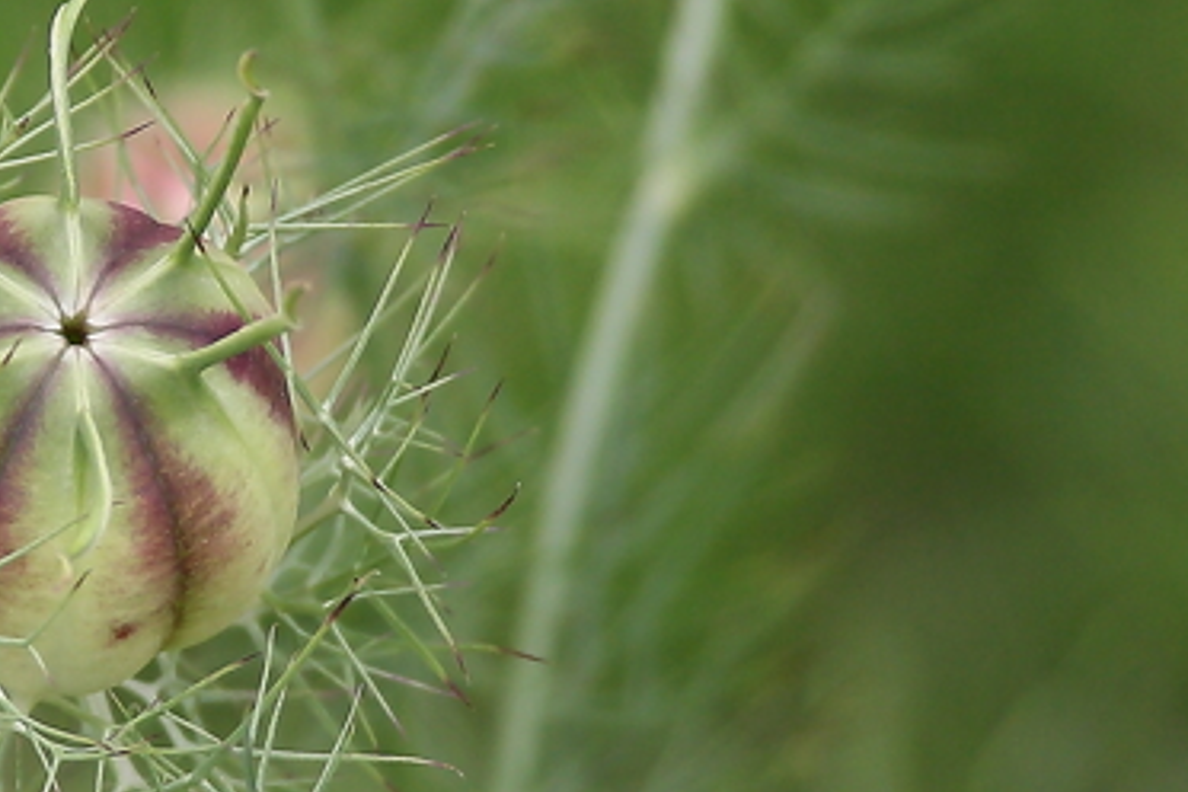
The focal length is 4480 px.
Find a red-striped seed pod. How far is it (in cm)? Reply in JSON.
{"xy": [65, 439], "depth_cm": 23.5}
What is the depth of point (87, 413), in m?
0.232
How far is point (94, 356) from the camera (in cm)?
23.4
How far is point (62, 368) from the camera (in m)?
0.234
